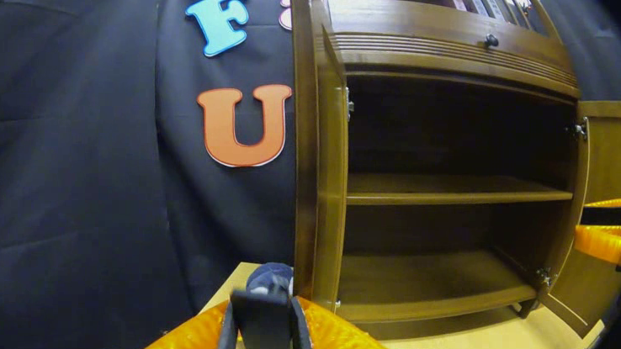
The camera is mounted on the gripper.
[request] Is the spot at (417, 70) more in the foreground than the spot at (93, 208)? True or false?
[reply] True
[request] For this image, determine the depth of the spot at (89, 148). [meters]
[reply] Approximately 0.533 m
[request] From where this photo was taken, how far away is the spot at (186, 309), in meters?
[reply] Approximately 0.860 m
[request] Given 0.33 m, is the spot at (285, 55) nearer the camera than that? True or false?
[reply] False
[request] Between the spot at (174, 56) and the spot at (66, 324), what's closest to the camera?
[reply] The spot at (66, 324)
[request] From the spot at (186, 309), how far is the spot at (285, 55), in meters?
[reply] Approximately 1.134 m
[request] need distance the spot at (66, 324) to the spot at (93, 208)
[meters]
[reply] Approximately 0.408 m
